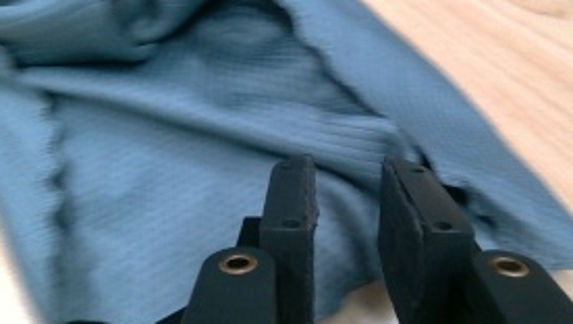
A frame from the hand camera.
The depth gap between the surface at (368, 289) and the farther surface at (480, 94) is 5 centimeters.
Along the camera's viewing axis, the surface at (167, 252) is 11 centimeters out.
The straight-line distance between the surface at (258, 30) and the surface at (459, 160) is 7 centimeters.
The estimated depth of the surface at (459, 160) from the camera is 11 centimeters.
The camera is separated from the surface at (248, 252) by 7 centimeters.
